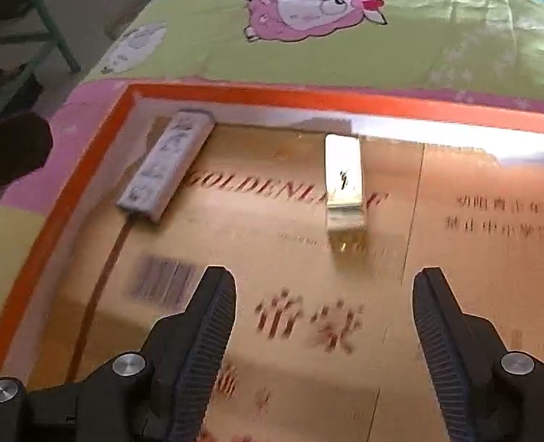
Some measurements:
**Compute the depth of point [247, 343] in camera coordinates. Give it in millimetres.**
About 196 millimetres from the camera.

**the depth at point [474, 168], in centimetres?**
Estimated at 21.6 centimetres.

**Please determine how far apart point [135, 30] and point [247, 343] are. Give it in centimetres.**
They're about 31.3 centimetres apart.

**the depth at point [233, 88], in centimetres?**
It's 24.7 centimetres away.

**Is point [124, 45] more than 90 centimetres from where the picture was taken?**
No.

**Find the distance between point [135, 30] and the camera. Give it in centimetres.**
Looks like 37.5 centimetres.

